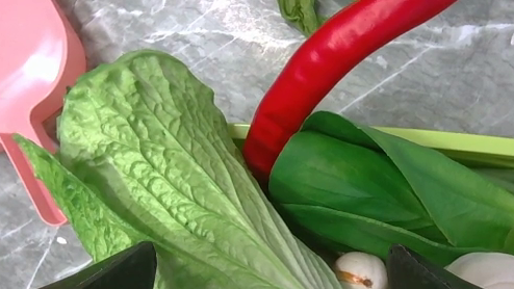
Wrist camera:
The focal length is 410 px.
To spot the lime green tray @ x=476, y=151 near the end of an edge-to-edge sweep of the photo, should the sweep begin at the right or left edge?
left
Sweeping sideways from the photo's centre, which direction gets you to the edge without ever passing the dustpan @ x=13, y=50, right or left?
right
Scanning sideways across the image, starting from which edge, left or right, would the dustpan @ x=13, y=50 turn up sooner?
left
